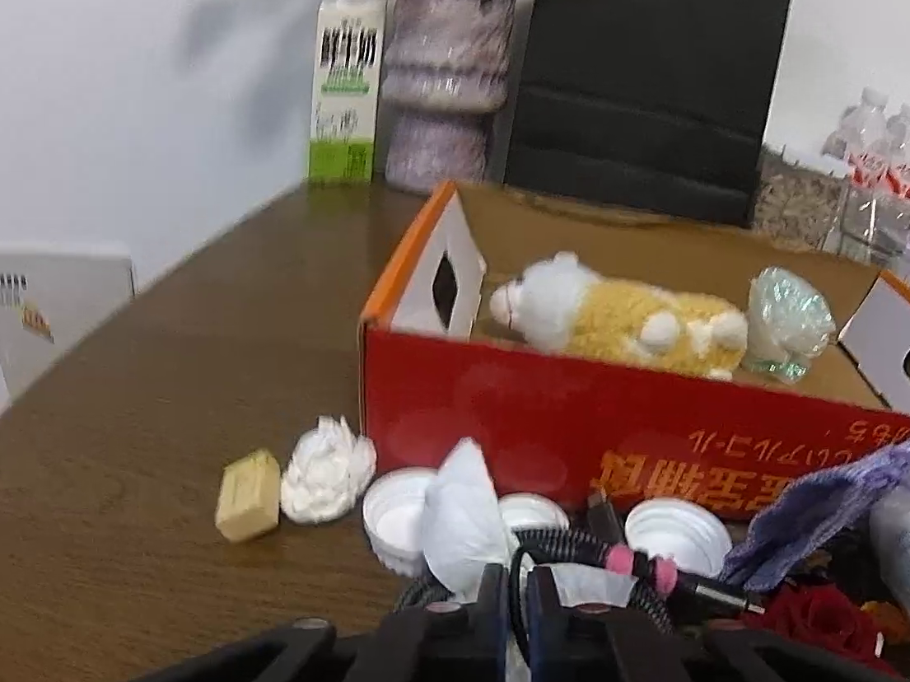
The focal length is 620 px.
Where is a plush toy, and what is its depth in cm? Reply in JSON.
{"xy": [562, 305], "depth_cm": 29.6}
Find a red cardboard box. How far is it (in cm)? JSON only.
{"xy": [557, 428], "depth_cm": 21.5}
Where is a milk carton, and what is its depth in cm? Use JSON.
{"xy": [352, 16], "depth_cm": 52.0}
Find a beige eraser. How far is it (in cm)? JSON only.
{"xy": [251, 484], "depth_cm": 20.9}
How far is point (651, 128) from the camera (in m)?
0.557
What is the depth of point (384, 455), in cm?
22.7
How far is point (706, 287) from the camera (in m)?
0.415
